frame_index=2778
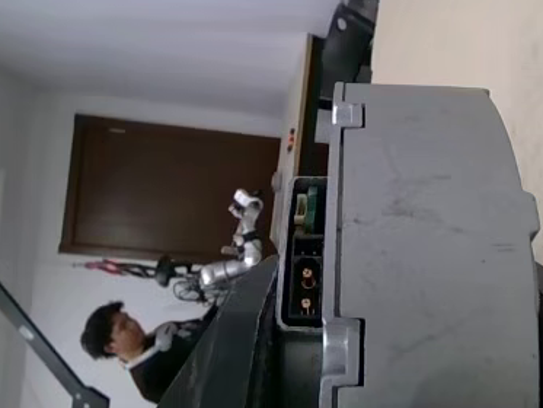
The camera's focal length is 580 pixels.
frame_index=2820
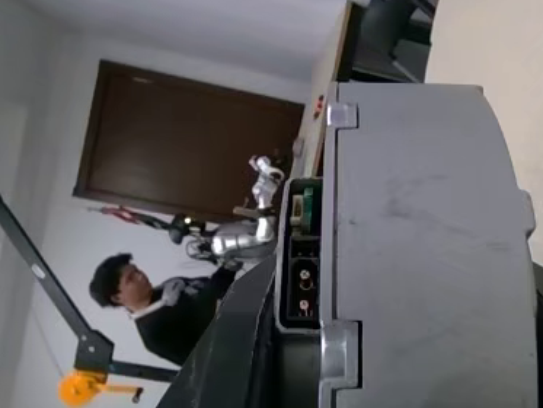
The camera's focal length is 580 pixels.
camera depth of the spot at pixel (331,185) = 7.8cm
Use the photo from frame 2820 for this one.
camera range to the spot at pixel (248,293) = 8.5cm
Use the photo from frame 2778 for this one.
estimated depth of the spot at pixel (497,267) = 6.8cm
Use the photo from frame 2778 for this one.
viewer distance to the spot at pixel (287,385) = 7.8cm
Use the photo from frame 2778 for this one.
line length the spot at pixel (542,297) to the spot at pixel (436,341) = 2.3cm
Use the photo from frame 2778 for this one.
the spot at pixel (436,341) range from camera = 6.7cm
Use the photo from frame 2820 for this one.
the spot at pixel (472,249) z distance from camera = 6.9cm
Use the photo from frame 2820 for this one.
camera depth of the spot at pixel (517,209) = 7.1cm
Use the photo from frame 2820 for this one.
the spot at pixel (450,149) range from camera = 7.9cm
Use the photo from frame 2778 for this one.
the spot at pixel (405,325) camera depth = 6.8cm
